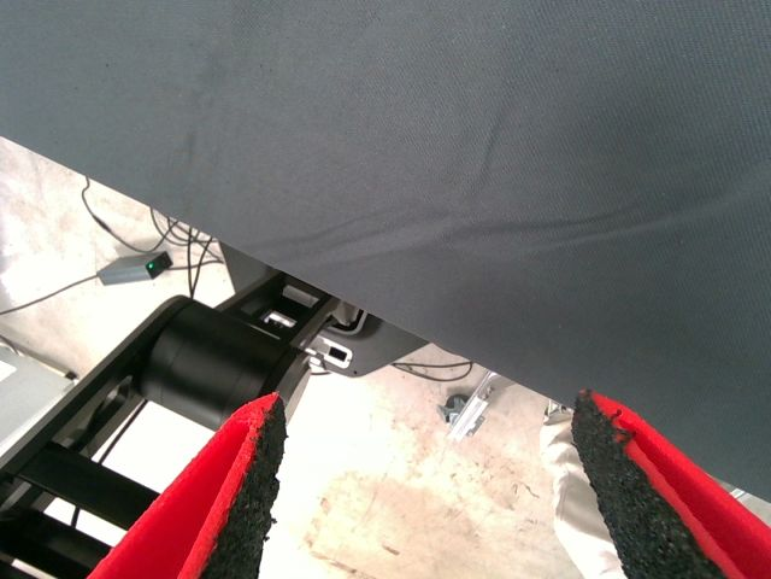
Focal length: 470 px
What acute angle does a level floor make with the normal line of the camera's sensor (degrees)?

roughly 55°

